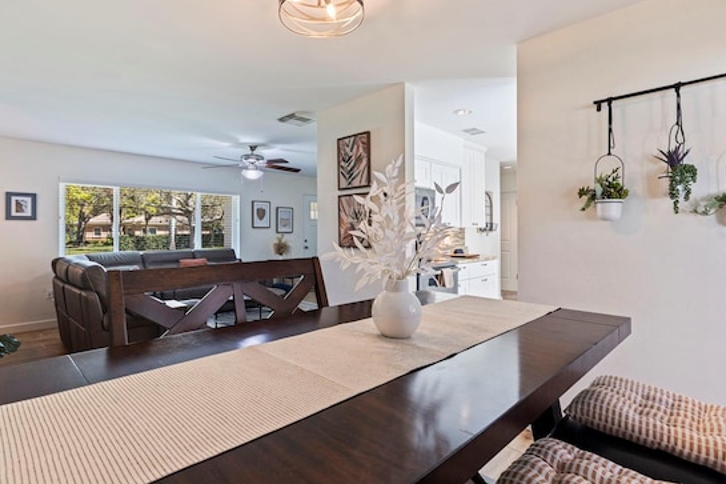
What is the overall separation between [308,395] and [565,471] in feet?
2.27

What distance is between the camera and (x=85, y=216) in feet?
17.0

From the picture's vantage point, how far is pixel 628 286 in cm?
210

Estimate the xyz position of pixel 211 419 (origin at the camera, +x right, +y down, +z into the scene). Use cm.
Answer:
(-29, 33, 70)

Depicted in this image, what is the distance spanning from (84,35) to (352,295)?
269 centimetres

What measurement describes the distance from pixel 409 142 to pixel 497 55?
2.90 feet

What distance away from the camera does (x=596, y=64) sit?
2.17m

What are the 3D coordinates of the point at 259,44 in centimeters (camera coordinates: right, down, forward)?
(-66, -125, 233)

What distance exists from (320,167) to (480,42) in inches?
76.2

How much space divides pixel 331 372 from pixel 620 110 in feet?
6.97

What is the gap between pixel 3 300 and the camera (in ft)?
14.5

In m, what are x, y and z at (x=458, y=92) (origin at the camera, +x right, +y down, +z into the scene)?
(0.82, -1.29, 3.31)

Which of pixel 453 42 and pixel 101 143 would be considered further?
pixel 101 143

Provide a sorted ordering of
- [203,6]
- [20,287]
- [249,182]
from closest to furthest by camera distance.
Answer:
[203,6], [20,287], [249,182]

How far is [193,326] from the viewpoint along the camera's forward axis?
1.45 metres

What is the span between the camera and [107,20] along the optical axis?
1.98m

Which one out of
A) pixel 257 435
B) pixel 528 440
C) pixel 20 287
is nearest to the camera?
pixel 257 435

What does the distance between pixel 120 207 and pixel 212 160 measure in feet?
5.15

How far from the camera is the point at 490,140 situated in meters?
5.09

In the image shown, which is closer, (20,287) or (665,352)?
(665,352)

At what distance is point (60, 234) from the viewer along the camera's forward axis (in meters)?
4.90

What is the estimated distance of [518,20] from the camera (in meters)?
2.14

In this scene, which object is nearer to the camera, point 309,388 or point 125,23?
point 309,388
